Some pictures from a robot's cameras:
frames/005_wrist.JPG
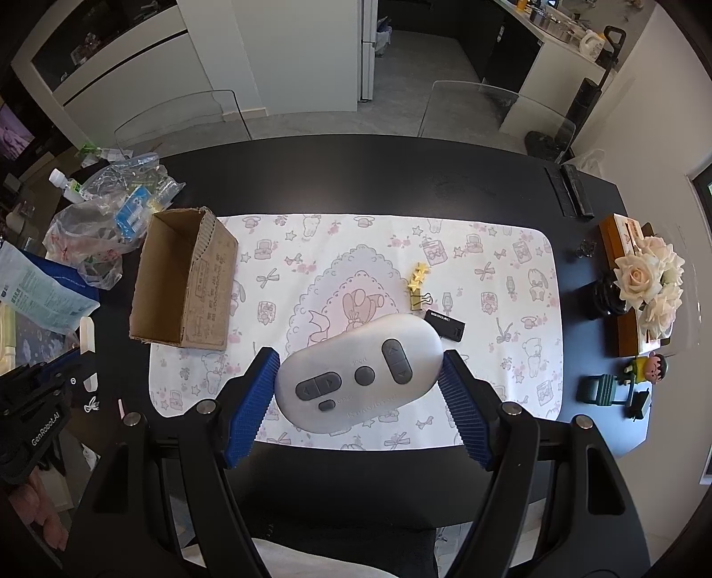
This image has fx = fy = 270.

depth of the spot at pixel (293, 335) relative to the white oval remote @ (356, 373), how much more Approximately 318mm
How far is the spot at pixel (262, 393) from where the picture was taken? Approximately 94mm
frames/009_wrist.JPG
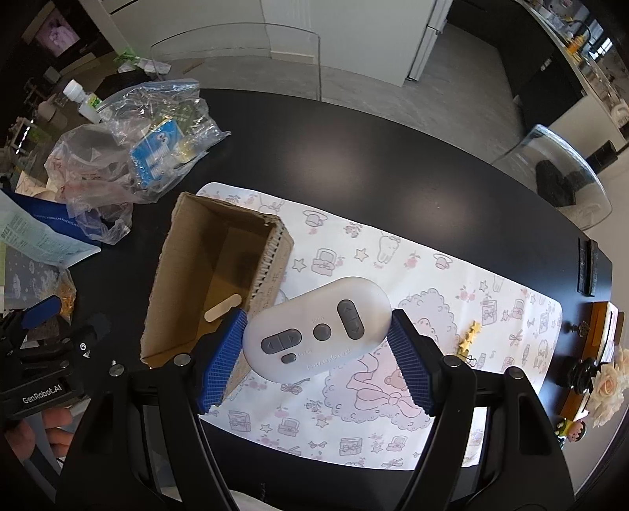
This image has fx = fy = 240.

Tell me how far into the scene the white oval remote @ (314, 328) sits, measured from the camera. Approximately 103mm
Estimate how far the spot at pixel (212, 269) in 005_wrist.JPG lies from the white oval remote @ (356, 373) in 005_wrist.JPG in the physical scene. Approximately 343mm
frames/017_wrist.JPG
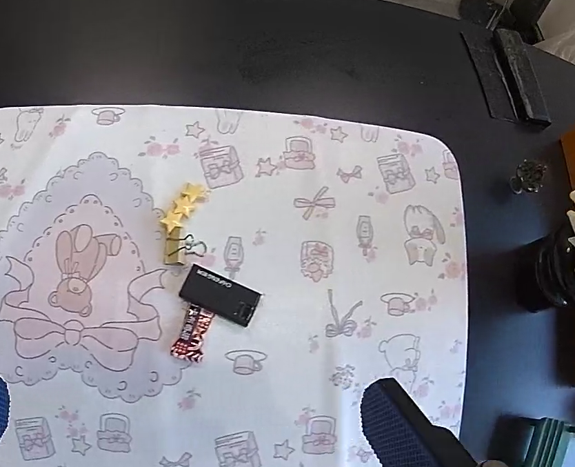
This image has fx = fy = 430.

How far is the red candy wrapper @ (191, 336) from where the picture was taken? Approximately 356mm
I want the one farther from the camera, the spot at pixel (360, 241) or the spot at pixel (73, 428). The spot at pixel (360, 241)
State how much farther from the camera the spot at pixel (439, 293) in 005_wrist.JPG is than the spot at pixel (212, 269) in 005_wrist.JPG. Approximately 75mm
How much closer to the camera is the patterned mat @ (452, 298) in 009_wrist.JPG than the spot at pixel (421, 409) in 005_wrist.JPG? 59mm
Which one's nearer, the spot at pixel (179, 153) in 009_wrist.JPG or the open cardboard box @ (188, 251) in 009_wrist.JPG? The open cardboard box @ (188, 251) in 009_wrist.JPG
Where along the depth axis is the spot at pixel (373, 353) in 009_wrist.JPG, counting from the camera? Approximately 323mm
